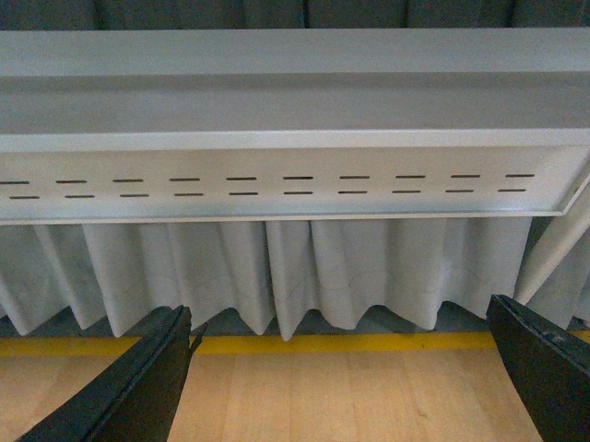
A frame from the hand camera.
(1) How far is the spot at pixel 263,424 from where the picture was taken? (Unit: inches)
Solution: around 26.4 inches
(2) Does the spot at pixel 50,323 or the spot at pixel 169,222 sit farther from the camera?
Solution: the spot at pixel 50,323
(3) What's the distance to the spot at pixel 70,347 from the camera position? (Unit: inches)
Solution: around 32.6 inches
